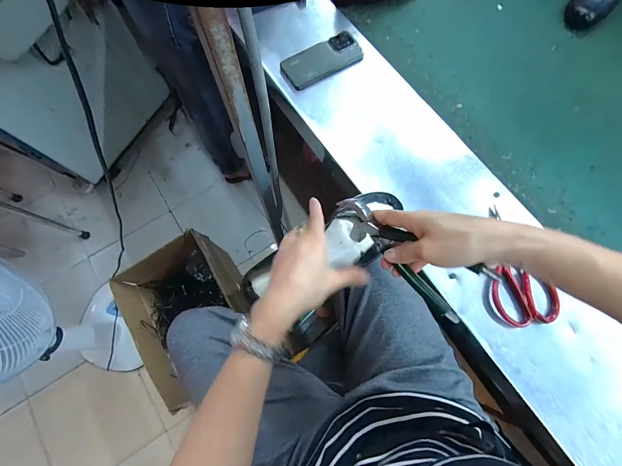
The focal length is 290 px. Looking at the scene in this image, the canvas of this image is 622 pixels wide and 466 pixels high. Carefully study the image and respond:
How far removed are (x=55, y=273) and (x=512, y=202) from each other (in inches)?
64.81

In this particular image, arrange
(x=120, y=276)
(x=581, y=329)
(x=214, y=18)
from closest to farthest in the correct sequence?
(x=214, y=18) < (x=581, y=329) < (x=120, y=276)

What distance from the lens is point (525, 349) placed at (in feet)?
1.512

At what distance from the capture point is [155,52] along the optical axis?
4.060 ft

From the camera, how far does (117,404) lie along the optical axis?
3.848ft

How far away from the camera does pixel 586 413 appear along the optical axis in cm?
43.4

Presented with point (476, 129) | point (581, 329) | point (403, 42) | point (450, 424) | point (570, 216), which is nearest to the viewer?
point (450, 424)

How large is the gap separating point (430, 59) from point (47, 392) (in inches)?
67.50

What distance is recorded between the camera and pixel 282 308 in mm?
276

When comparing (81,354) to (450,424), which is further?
(81,354)

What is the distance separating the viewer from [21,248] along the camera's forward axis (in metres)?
1.339

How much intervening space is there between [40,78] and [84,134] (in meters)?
0.266

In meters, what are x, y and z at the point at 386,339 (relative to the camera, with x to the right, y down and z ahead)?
(0.122, 0.172, 0.470)

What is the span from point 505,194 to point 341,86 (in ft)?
1.279

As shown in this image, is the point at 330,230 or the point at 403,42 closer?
the point at 330,230

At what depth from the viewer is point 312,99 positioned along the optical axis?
1.998ft

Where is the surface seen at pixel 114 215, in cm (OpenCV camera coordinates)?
(-94.7, -8.2, 139.9)

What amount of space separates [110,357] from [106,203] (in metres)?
0.697

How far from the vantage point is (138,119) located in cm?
136.3

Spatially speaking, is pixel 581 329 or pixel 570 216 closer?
pixel 581 329

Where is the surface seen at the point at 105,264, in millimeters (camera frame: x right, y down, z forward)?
(-943, 143, 1335)

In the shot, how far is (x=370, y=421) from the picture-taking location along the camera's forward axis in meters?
0.377

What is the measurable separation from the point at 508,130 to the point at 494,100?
79mm
